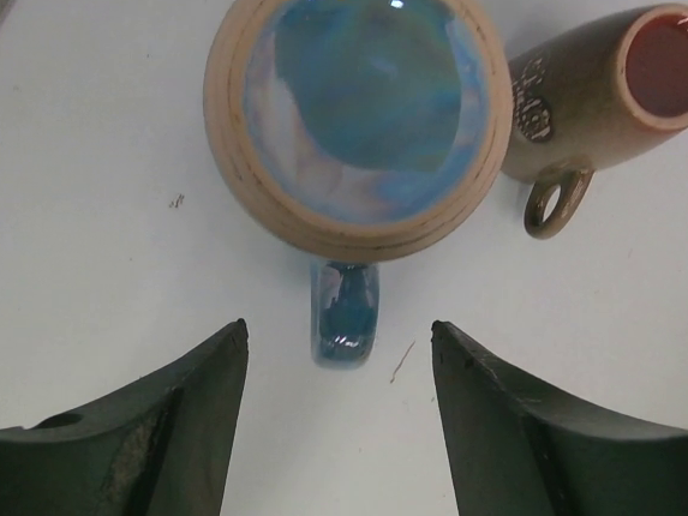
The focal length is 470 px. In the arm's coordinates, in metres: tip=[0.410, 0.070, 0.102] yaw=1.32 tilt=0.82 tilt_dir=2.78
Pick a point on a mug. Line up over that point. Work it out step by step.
Mug: pixel (629, 78)
Where the gripper would land: (337, 328)
Error right in the image ≈ 0.102 m
Error up in the image ≈ 0.083 m
Image right, in the arm's axes = (cos(yaw), sin(yaw)) = (cos(1.32), sin(1.32)) = (0.248, 0.969)
Image up, in the arm's axes = (-sin(yaw), cos(yaw)) = (-0.969, 0.248)
Move = error right × image right + error up × image up = 0.102 × (0.248, 0.969) + 0.083 × (-0.969, 0.248) = (-0.055, 0.119) m
Goal = tip + move = (0.410, 0.070) + (-0.055, 0.119) = (0.355, 0.189) m
Length of the move = √((-0.055)² + 0.119²) = 0.131 m
Lined up already (within 0.02 m)? 0.131 ≥ 0.02, so no
